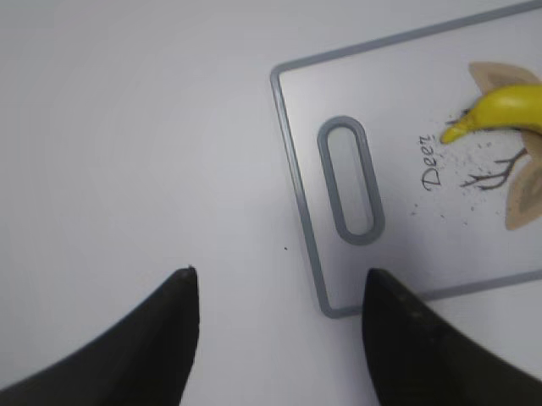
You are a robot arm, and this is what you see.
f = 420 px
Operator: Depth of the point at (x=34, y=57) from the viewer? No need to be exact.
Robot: 345 mm
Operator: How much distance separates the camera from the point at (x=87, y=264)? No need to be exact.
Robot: 349 mm
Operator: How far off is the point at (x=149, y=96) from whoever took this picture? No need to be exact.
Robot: 340 mm
